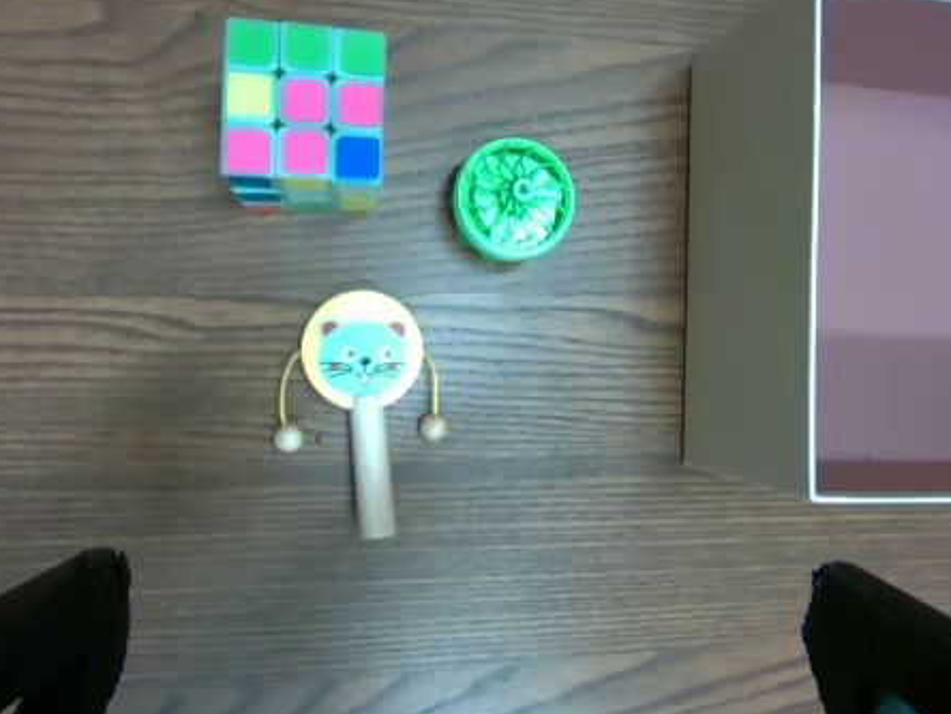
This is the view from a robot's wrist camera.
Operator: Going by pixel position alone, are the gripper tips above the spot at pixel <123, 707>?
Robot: Yes.
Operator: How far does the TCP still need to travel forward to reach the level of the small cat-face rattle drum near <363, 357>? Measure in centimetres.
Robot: About 18.9 centimeters.
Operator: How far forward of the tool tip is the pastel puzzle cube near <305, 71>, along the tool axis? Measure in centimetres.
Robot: Around 19.3 centimeters to go.
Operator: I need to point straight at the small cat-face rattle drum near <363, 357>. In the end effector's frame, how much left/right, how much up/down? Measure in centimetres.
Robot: Go 4.6 centimeters left and 6.4 centimeters down.
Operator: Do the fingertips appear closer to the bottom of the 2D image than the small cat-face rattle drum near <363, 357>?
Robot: Yes.
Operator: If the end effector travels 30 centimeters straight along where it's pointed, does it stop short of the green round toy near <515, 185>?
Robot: no
